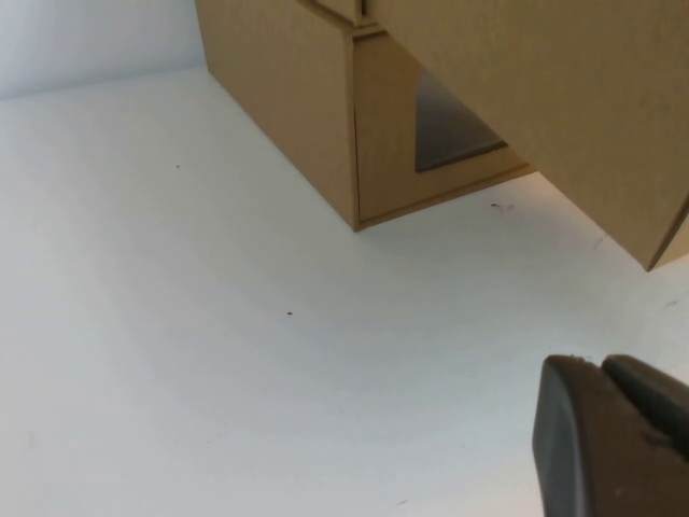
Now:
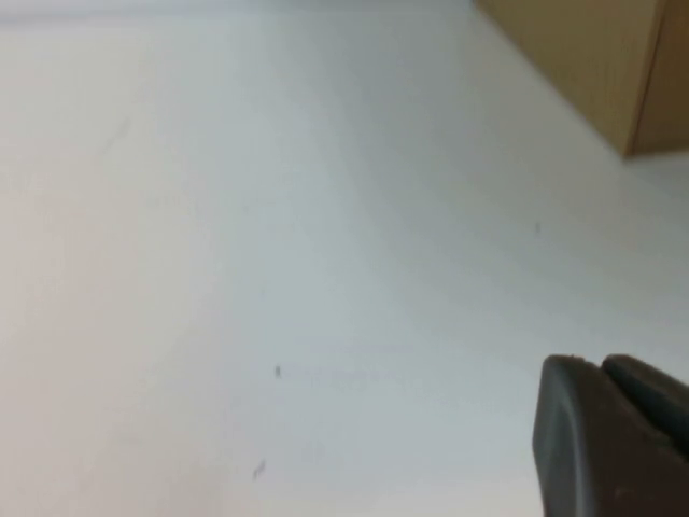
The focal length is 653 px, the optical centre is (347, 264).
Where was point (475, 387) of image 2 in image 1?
[260, 493]
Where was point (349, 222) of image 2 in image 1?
[127, 348]
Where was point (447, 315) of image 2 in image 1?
[230, 425]
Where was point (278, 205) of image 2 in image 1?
[51, 343]
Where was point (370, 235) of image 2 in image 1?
[150, 358]
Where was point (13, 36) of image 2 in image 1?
out of view
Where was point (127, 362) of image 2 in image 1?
out of view
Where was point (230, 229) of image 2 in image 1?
[3, 381]
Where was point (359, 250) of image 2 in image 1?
[140, 376]
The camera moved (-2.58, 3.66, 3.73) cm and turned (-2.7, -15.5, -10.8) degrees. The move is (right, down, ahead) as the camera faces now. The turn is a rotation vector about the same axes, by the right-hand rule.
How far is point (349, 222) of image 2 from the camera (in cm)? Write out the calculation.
In image 1: (127, 348)
Lens distortion: small
Corrected for the turn = (127, 348) rotated by (2.7, 15.5, 10.8) degrees = (303, 289)
Disparity in y = 289 - 222 = 67 px
Pixels from centre = 289 - 264 = 25 px
Depth = (focal length * move down - pixels from centre * move ahead) / disparity = (653 * 3.66 - 25 * 3.73) / 67 = (2389.98 - 93.25) / 67 = 2296.73 / 67 = 34.3 cm
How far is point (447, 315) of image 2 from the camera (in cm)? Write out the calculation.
In image 1: (230, 425)
Lens distortion: small
Corrected for the turn = (230, 425) rotated by (2.7, 15.5, 10.8) degrees = (383, 383)
Disparity in y = 383 - 315 = 68 px
Pixels from centre = 383 - 264 = 119 px
Depth = (focal length * move down - pixels from centre * move ahead) / disparity = (653 * 3.66 - 119 * 3.73) / 68 = (2389.98 - 443.87) / 68 = 1946.11 / 68 = 28.6 cm
